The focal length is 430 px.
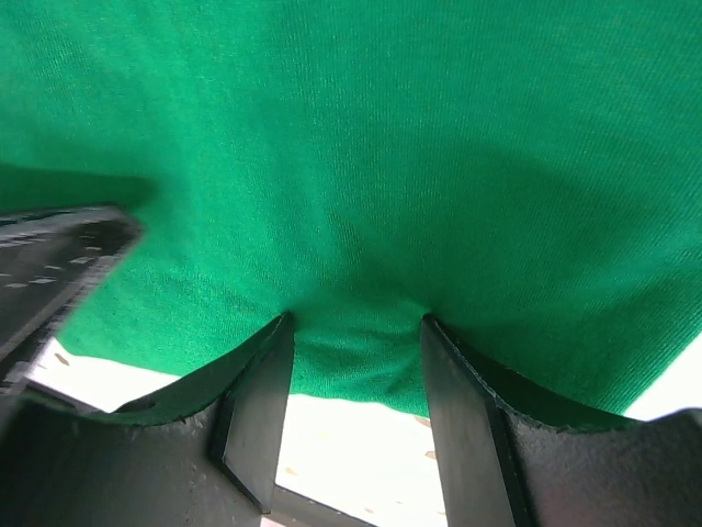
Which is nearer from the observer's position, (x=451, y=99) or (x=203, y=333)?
(x=451, y=99)

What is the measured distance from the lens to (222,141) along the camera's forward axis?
0.373ft

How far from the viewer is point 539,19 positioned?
0.079 meters

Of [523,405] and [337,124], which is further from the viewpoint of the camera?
[337,124]

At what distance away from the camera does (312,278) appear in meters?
0.136

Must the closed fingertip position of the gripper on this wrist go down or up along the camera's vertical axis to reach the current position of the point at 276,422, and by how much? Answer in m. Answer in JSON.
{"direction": "down", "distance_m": 0.024}

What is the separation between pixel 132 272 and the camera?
15.4 centimetres

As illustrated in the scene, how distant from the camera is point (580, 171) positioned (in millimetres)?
95

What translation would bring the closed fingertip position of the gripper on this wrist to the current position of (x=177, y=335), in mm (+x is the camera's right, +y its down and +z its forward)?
(-71, 8, 21)

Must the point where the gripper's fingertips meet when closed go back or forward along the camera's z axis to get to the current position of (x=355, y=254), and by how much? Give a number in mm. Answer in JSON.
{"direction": "back", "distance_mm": 23}

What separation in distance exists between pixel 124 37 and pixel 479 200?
0.310 feet

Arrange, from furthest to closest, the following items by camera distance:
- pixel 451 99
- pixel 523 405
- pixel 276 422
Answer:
pixel 276 422
pixel 451 99
pixel 523 405

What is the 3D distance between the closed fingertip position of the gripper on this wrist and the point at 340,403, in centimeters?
10.0

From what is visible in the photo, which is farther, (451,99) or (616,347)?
(616,347)

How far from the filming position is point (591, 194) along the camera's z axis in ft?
0.319

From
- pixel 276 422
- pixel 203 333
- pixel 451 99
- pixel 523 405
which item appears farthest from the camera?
pixel 203 333

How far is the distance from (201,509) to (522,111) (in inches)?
3.80

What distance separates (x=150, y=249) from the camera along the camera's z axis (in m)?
0.145

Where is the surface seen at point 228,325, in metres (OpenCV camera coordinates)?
(-0.049, 0.020, 0.160)

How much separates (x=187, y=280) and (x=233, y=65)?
7.8cm

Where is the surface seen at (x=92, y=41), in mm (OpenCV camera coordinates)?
(-65, -56, 104)

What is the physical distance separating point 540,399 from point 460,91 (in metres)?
0.064

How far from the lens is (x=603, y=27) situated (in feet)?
0.256

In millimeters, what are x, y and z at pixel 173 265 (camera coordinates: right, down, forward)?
(-64, -2, 147)

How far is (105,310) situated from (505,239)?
0.152 m

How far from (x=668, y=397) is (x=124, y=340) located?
20.7cm

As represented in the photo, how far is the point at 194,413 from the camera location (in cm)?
6.4
